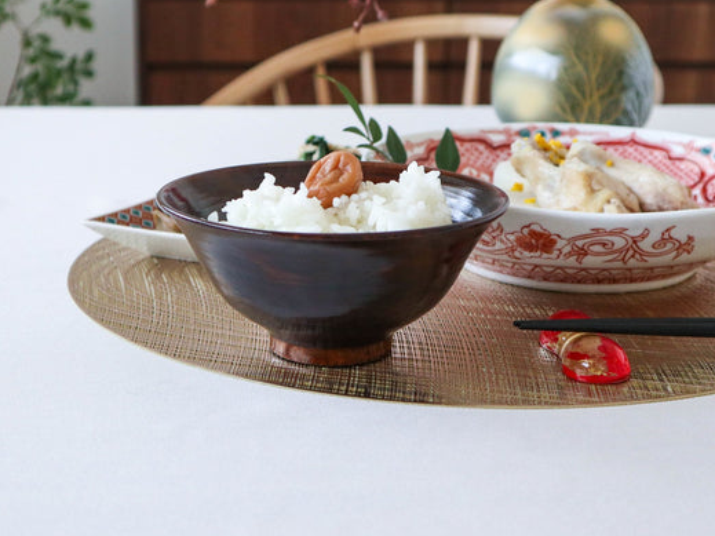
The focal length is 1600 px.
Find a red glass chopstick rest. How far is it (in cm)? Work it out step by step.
Pixel: (586, 353)
Endpoints: (542, 331), (627, 378)
Size in the image = √((627 − 542)² + (378 − 331)²) = 97 px
Real size ≈ 3.6 cm
Distance from the camera = focal length × real size / size in the image = 1600 × 3.6 / 97 = 59.4 cm
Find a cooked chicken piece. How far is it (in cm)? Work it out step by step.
Pixel: (635, 178)
Endpoints: (571, 145), (695, 207)
Size in the image = √((695 − 571)² + (207 − 145)²) = 139 px
Real size ≈ 6.2 cm
Distance from the camera = focal length × real size / size in the image = 1600 × 6.2 / 139 = 71.4 cm
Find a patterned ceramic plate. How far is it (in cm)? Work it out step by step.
Pixel: (142, 232)
Endpoints: (86, 219), (196, 258)
Size in the image = √((196 − 86)² + (258 − 219)²) = 117 px
Real size ≈ 5.1 cm
Distance from the camera = focal length × real size / size in the image = 1600 × 5.1 / 117 = 69.7 cm
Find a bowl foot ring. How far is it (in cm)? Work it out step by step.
Pixel: (329, 353)
Endpoints: (272, 352), (387, 353)
Size in the image = √((387 − 272)² + (353 − 352)²) = 115 px
Real size ≈ 4.3 cm
Distance from the camera = focal length × real size / size in the image = 1600 × 4.3 / 115 = 59.8 cm
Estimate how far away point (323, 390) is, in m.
0.581
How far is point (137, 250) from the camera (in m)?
0.712
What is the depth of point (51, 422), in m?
0.566
